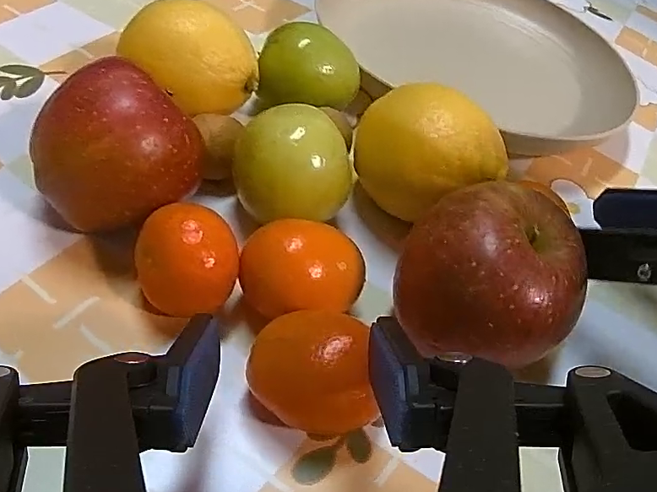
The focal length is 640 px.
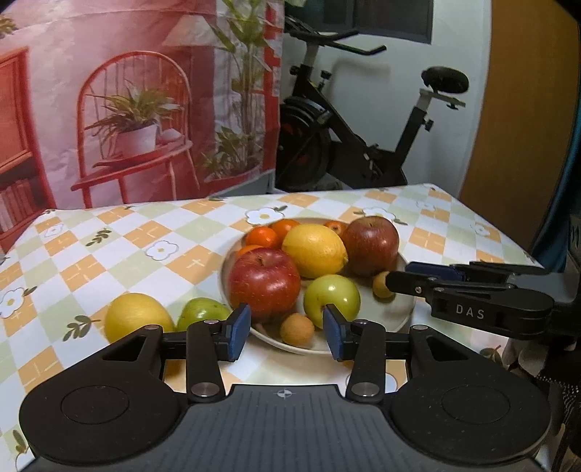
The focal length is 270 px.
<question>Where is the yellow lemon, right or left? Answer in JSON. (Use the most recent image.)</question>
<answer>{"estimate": "left"}</answer>
